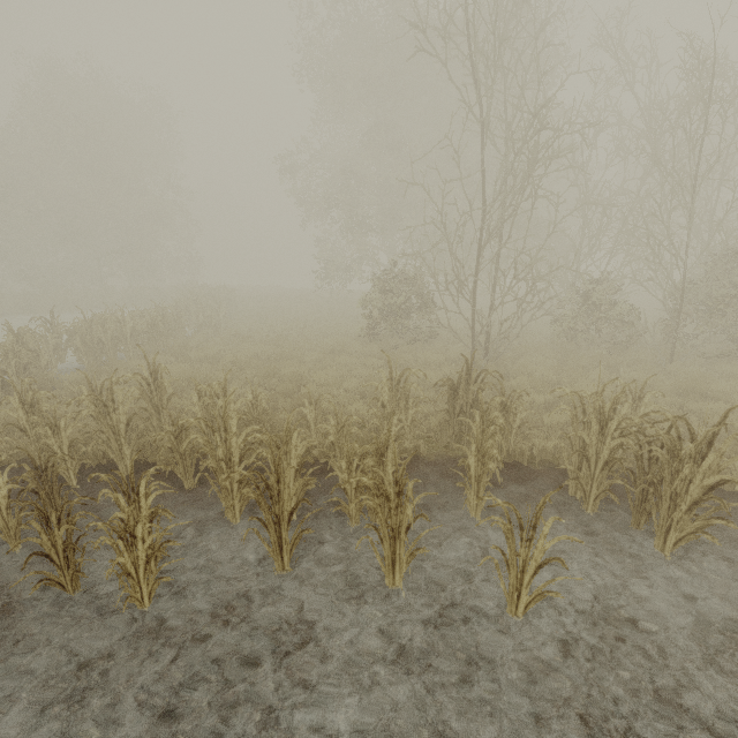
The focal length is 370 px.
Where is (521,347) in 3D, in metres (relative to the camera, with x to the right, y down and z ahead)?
(5.00, -0.70, 12.09)

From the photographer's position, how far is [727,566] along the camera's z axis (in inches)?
174

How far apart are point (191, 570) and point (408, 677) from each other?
2.79 meters

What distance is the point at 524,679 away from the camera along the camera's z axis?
3.34 m

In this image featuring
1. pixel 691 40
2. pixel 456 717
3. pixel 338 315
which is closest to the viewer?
pixel 456 717

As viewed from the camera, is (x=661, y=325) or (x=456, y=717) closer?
(x=456, y=717)

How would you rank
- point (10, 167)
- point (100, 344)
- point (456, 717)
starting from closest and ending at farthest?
point (456, 717) → point (100, 344) → point (10, 167)

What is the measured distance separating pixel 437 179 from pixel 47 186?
92.9ft

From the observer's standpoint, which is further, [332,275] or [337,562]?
[332,275]

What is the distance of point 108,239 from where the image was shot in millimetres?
31469

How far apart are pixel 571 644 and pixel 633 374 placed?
7889 millimetres

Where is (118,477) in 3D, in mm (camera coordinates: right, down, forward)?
(-4320, 1877, 6355)

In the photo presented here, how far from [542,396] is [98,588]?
8.25 meters

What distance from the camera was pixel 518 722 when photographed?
3.04 m

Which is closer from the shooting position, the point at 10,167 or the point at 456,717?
the point at 456,717

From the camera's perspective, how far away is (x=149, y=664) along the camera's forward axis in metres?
3.49

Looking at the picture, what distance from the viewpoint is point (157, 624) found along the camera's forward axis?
12.7 feet

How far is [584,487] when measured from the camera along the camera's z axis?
5.26m

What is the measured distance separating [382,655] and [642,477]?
3.81 m

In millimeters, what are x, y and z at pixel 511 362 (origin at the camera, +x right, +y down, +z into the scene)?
(4646, -207, 12039)

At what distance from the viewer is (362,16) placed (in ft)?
63.5

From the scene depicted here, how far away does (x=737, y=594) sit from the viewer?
161 inches

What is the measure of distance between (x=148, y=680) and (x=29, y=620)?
1.70m
